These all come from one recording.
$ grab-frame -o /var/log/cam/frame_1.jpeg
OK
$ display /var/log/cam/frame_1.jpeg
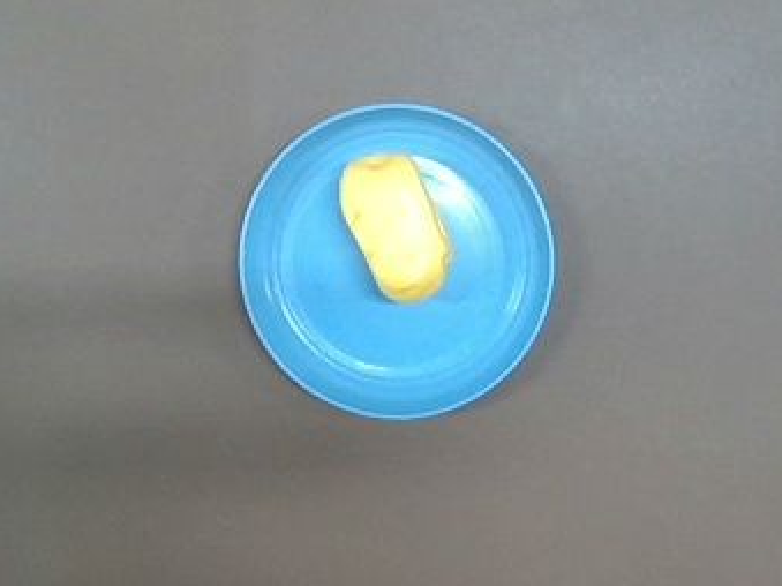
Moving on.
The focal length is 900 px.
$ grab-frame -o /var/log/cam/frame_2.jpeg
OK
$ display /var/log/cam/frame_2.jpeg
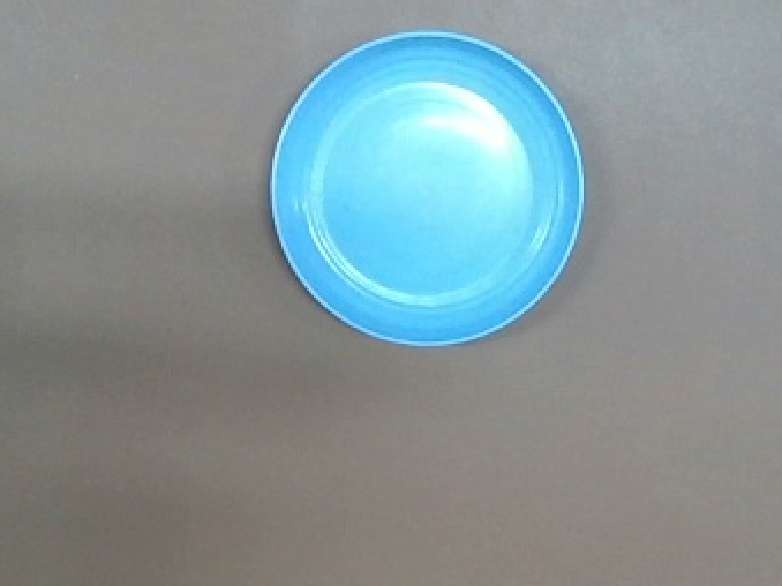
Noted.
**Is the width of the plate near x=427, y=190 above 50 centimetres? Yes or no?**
No

